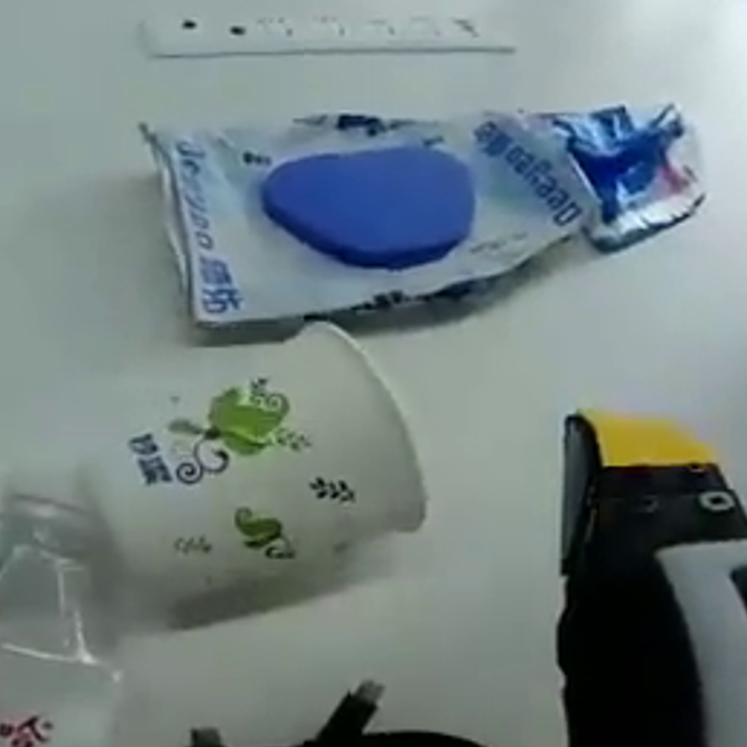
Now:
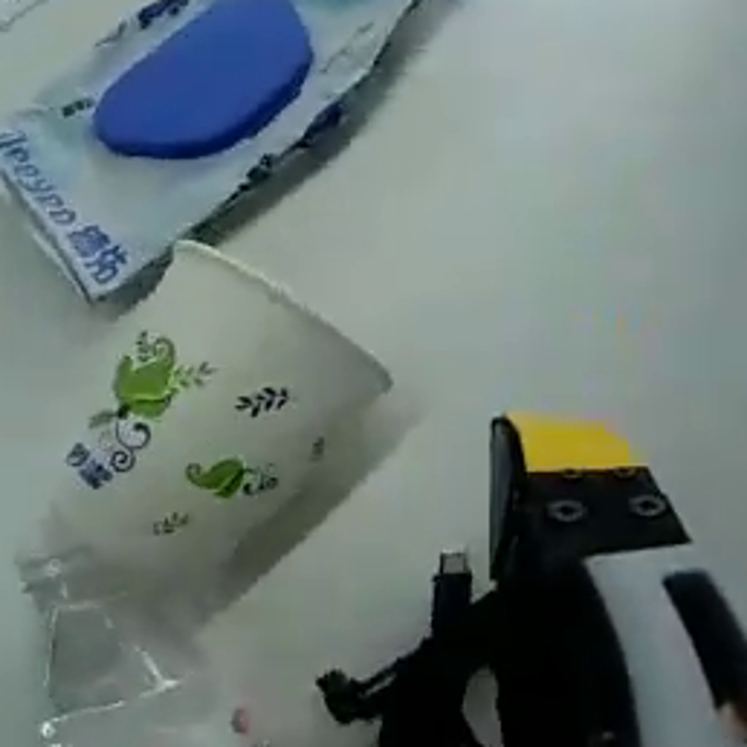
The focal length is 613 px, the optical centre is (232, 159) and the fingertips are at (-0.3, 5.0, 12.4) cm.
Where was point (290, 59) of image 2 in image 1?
[450, 226]
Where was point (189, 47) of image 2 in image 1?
[371, 168]
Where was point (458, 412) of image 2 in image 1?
[440, 583]
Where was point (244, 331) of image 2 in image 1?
[352, 426]
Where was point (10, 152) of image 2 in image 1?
[185, 160]
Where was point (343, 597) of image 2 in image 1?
[266, 675]
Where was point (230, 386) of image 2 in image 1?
[316, 464]
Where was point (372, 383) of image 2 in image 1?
[407, 520]
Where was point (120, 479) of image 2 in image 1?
[177, 486]
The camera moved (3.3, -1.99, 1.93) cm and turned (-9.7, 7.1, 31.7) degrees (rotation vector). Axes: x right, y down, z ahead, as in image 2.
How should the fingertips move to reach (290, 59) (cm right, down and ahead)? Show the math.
Match in image 1: (450, 226)
Lens distortion: too large to triangulate
Depth by eye: about 26.0 cm
Right of the camera = (x - centre x) * depth / focal length = (290 - 232) * 26.0 / 613 = 2.5 cm
Down from the camera = (y - centre y) * depth / focal length = (59 - 159) * 26.0 / 613 = -4.2 cm
From the fingertips = (right, down, depth) - fingertips = (2.5, -4.2, 26.0) - (-0.3, 5.0, 12.4) = (2.8, -9.2, 13.6) cm
Between the fingers? no
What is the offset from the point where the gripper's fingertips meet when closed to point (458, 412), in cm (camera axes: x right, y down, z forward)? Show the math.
Match in image 1: (440, 583)
Lens distortion: too large to triangulate
Depth by eye: about 17.3 cm
Right of the camera: about 7.2 cm
Down from the camera: about 8.0 cm
From the fingertips = (right, down, depth) - fingertips = (7.2, 8.0, 17.3) - (-0.3, 5.0, 12.4) = (7.5, 3.0, 4.9) cm
Between the fingers? no
